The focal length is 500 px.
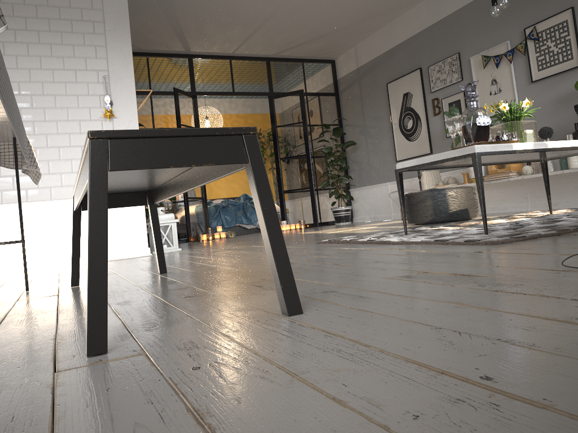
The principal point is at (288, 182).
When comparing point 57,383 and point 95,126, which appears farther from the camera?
point 95,126

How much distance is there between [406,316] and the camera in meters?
1.02

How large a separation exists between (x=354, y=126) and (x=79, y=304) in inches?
290

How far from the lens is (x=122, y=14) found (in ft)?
16.0

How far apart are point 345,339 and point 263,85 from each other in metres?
7.91

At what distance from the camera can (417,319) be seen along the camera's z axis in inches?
38.6

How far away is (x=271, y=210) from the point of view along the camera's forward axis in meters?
1.19

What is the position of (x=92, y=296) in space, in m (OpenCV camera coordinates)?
(-0.39, 0.23, 0.99)

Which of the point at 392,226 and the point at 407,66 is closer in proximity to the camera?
the point at 392,226

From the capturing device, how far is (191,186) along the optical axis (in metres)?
1.83

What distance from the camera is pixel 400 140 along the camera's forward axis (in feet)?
24.9

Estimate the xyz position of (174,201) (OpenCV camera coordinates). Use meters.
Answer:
(-1.76, 0.30, 7.69)

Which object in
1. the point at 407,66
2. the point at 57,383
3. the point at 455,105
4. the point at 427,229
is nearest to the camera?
the point at 57,383

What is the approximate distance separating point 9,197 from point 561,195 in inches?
211

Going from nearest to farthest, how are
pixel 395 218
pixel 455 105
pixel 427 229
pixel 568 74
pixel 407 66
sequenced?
pixel 427 229, pixel 568 74, pixel 455 105, pixel 407 66, pixel 395 218

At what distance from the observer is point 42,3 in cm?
459

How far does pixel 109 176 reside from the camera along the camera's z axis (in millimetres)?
1784

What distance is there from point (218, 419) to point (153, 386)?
0.19 m

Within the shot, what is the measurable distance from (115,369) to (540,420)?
0.66m

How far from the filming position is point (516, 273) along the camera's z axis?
1.40 m

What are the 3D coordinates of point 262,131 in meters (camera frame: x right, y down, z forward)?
(-0.60, -1.17, 11.35)

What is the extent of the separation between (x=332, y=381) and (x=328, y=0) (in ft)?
21.3

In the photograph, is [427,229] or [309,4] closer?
[427,229]
